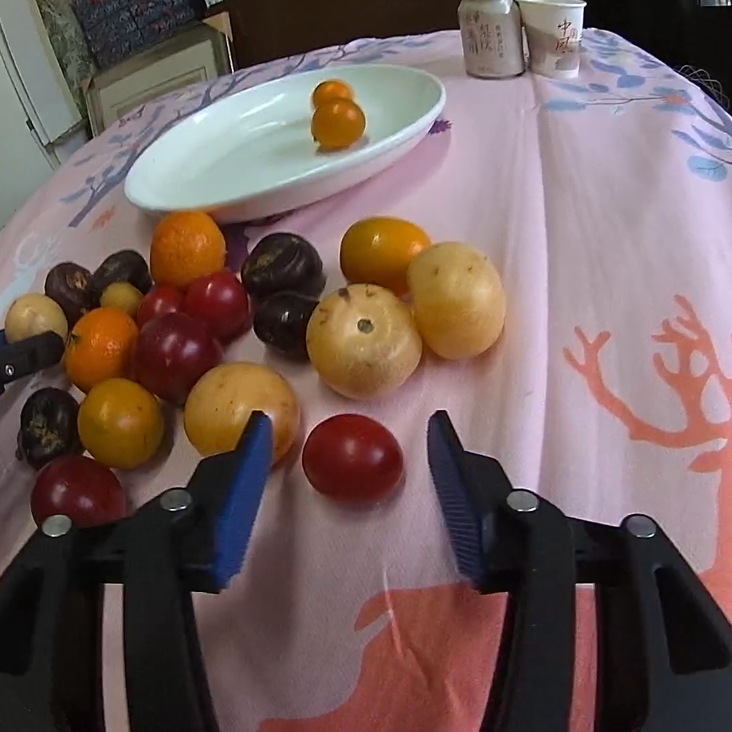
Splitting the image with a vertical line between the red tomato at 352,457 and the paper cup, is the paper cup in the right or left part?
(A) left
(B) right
(B)
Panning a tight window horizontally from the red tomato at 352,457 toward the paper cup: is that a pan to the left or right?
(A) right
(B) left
(A)
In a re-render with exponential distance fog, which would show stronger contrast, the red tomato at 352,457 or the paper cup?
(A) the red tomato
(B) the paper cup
(A)
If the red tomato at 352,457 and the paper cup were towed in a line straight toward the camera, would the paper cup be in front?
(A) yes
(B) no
(B)
